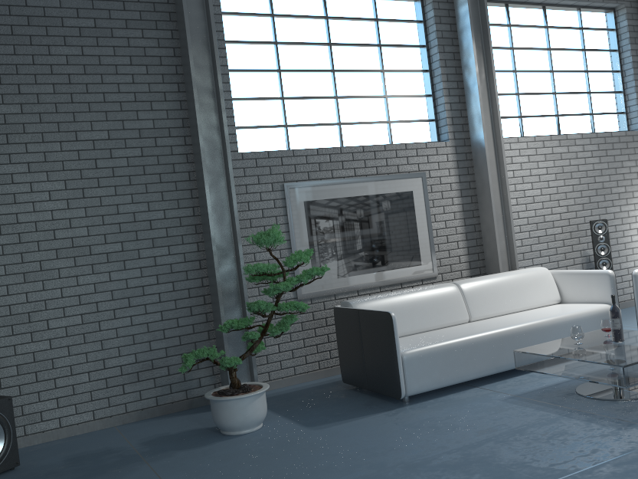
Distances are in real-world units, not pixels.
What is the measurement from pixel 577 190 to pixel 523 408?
150 inches

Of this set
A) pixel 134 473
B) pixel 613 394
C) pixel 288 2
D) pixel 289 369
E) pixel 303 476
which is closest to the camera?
pixel 303 476

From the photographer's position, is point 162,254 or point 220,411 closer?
point 220,411

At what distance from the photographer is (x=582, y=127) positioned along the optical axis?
777 centimetres

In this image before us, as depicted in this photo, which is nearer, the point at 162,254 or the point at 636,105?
the point at 162,254

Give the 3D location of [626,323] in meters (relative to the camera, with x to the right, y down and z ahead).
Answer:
(3.05, 0.83, 6.70)

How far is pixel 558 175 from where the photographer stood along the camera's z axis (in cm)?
729

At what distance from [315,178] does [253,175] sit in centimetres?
58

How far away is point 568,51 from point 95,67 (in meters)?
5.28

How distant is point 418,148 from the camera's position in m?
6.50

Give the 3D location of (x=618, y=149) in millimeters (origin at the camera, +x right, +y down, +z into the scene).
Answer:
(3430, -1026, 7727)

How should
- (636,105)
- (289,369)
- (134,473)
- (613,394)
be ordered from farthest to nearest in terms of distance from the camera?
1. (636,105)
2. (289,369)
3. (613,394)
4. (134,473)

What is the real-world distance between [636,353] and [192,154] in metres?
3.55

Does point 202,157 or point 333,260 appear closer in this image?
point 202,157

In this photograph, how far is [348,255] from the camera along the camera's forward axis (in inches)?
239

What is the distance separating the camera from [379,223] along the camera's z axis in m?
6.25

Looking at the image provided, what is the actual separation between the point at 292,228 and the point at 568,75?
401 cm

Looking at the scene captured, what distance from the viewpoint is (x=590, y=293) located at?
19.2 feet

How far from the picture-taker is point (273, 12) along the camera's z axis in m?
6.08

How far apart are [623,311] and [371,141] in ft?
11.4

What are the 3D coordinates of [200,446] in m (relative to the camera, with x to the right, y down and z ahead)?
(-0.76, 1.32, 4.35)

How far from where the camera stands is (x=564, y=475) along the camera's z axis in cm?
315

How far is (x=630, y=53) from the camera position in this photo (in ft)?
25.9
